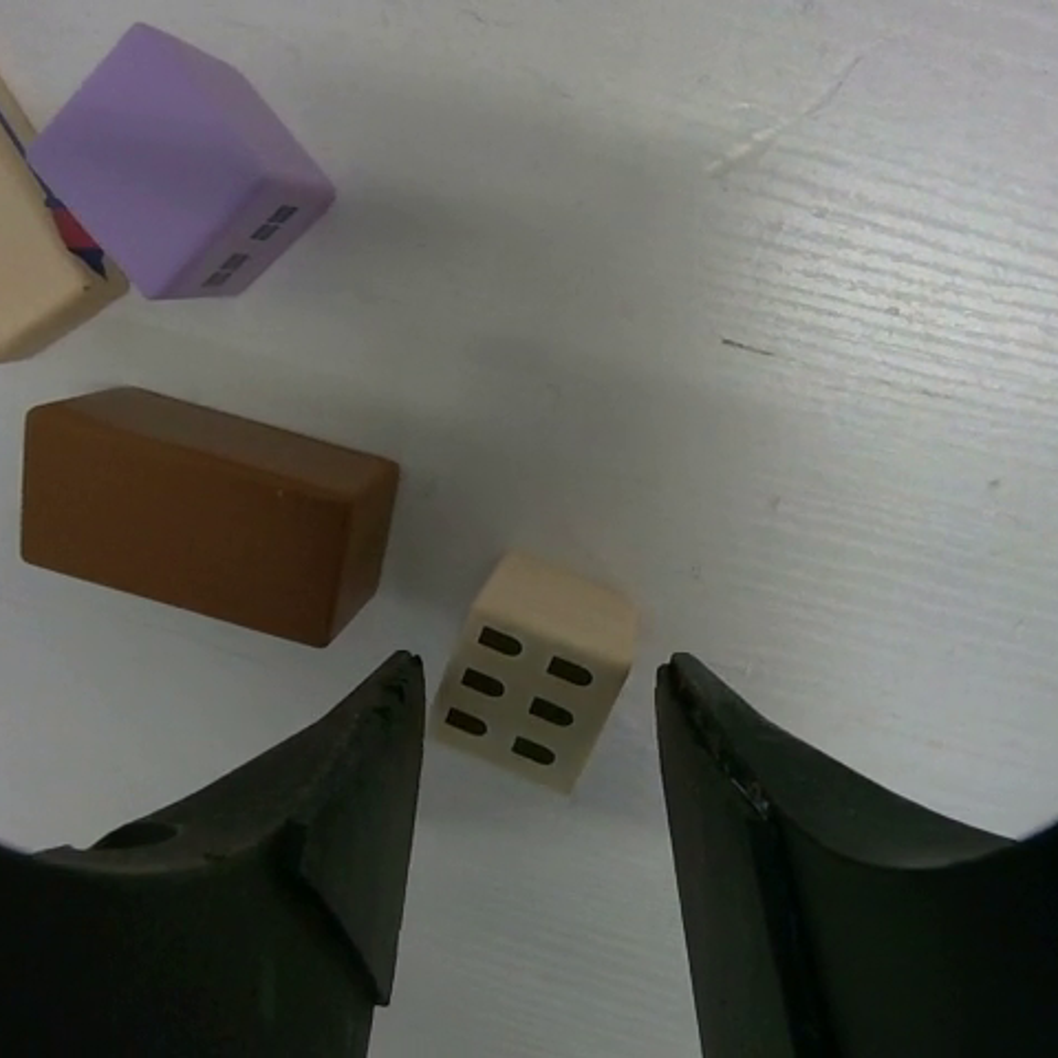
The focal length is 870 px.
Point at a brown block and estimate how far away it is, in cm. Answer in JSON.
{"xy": [199, 512], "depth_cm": 14.8}
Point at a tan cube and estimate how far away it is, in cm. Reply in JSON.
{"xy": [541, 699], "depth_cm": 15.2}
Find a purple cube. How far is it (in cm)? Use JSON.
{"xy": [175, 159], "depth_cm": 13.2}
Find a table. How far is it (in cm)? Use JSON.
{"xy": [984, 331], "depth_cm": 15.1}
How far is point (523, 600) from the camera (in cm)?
15.5
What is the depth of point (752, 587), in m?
0.170
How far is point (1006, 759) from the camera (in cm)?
17.3
